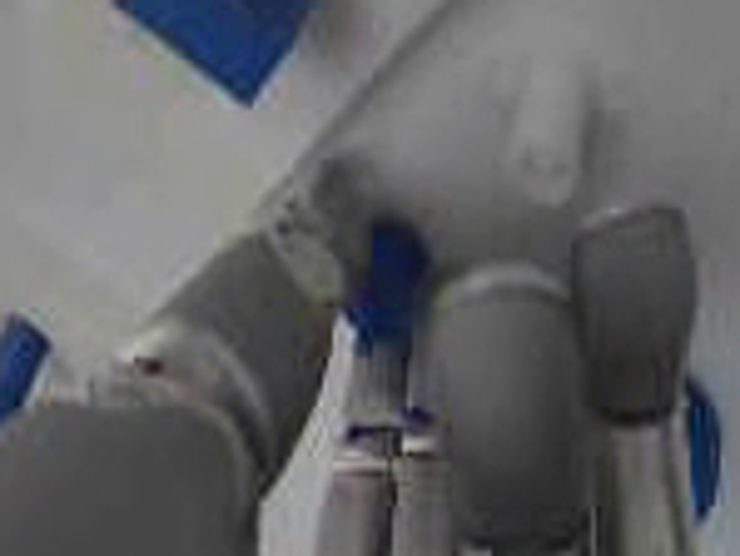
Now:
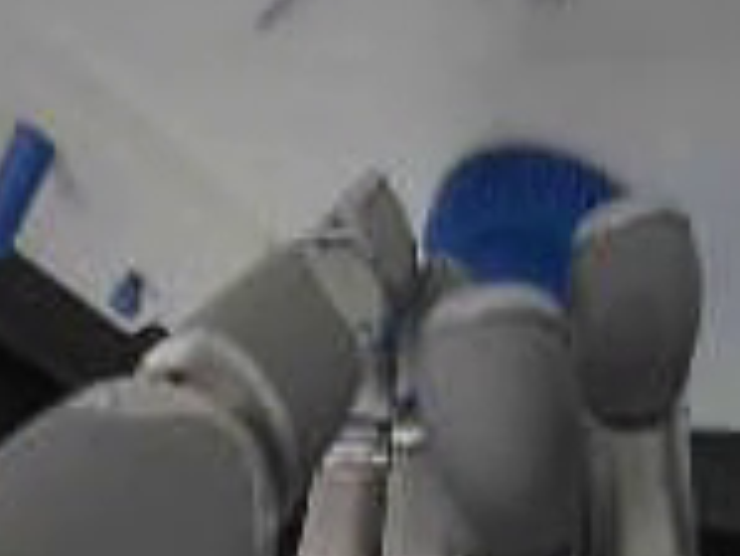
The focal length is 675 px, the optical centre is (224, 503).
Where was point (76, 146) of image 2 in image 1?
[75, 342]
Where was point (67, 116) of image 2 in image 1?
[62, 312]
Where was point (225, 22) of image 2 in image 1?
[222, 215]
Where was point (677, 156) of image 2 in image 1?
out of view
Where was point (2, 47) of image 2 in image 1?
out of view
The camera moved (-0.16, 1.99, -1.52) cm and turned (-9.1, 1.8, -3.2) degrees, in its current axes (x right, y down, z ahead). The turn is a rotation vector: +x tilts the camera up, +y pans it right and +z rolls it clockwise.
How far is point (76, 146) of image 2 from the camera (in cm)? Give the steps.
Same point in image 1: (75, 342)
Lens distortion: too large to triangulate
Depth by eye ≈ 20.8 cm
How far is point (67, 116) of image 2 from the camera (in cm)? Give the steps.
Same point in image 1: (62, 312)
Lens distortion: too large to triangulate
Depth by eye ≈ 19.7 cm
